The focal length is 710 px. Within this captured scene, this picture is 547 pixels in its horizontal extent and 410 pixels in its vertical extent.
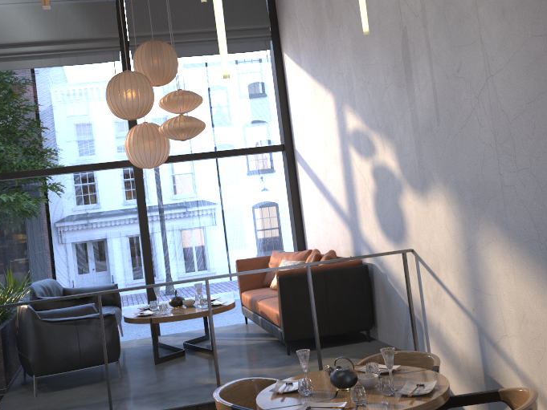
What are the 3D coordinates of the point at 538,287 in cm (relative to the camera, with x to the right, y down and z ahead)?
(143, 45, 393)

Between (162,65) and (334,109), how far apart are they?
178cm

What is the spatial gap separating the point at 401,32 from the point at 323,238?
3.09 metres

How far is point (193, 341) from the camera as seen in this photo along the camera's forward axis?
7.37 metres

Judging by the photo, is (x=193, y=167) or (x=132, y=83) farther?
(x=193, y=167)

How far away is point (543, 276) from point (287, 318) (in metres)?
2.77

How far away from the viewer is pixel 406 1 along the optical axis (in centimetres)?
504

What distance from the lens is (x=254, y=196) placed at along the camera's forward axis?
864cm

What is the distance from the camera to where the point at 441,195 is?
4.91 m

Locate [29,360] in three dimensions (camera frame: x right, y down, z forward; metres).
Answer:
(-1.99, 1.27, 5.82)

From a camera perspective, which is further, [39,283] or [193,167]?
[193,167]

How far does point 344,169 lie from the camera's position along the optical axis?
269 inches

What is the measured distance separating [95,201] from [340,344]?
343 cm

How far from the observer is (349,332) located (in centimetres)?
638

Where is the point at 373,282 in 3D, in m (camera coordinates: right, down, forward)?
(0.89, 0.69, 6.45)

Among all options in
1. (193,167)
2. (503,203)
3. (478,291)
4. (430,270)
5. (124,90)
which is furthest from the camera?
(193,167)

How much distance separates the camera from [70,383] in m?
6.15

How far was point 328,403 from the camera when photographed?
3861 mm

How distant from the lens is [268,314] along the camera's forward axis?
264 inches

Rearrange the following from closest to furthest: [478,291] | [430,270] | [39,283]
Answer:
[478,291]
[430,270]
[39,283]

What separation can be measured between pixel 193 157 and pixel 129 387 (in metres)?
3.29

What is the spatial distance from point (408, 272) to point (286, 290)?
119 centimetres
